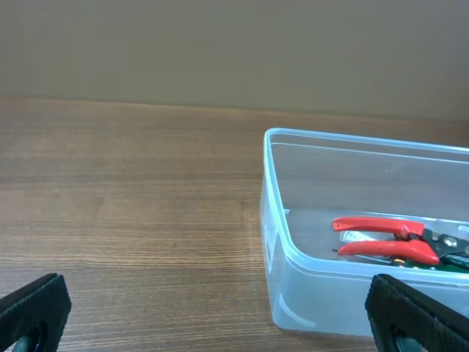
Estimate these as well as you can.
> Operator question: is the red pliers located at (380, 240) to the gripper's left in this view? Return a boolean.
false
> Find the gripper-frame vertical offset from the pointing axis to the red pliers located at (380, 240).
down: 14.0 centimeters
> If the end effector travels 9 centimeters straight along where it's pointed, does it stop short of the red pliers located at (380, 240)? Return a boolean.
true
